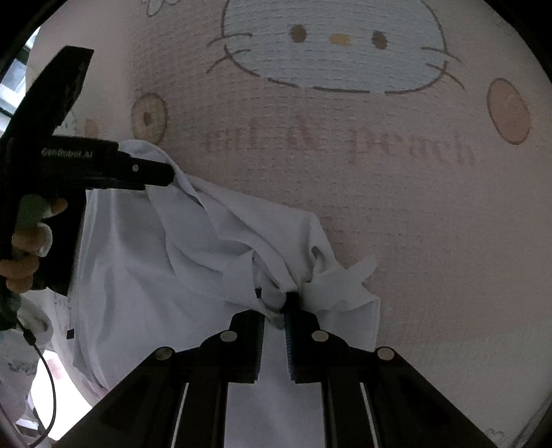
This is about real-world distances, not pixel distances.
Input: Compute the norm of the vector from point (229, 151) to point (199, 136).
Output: 3.0 cm
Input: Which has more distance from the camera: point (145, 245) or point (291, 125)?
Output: Point (145, 245)
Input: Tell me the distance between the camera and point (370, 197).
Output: 12.3 cm
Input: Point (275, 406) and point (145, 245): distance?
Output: 16.9 cm
